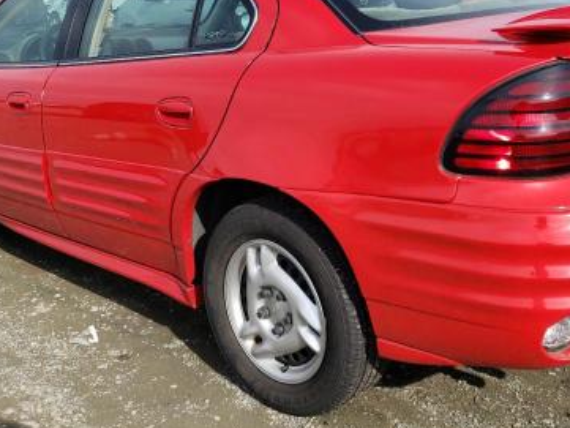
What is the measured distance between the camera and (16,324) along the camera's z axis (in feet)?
11.0

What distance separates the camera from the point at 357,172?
80.2 inches

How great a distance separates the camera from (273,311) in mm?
2496

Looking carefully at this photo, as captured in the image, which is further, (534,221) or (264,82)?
(264,82)

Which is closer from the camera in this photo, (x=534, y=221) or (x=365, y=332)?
(x=534, y=221)

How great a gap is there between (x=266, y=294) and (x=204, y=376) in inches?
19.9

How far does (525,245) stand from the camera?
70.1 inches

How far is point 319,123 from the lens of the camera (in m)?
2.12

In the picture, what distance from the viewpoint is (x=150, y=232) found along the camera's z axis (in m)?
2.78

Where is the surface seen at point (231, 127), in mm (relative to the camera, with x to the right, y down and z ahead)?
(-157, -256, 2355)

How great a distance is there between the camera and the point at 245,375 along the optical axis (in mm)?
2633

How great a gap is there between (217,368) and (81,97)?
109 cm

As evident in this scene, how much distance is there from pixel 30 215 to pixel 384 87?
2012 mm

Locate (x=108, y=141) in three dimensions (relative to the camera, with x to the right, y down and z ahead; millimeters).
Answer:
(-609, -253, 2809)

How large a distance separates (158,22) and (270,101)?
0.76 m

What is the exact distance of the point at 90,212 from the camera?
119 inches

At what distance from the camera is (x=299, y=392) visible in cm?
245

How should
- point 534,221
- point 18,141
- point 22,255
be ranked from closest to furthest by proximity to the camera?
point 534,221
point 18,141
point 22,255

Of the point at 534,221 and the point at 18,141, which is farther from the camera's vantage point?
the point at 18,141

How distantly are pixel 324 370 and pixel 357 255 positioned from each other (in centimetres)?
44

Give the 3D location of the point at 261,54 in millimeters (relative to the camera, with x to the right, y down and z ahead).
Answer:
(-70, -472, 2355)

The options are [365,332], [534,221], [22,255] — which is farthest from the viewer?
[22,255]

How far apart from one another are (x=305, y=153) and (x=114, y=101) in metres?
0.91
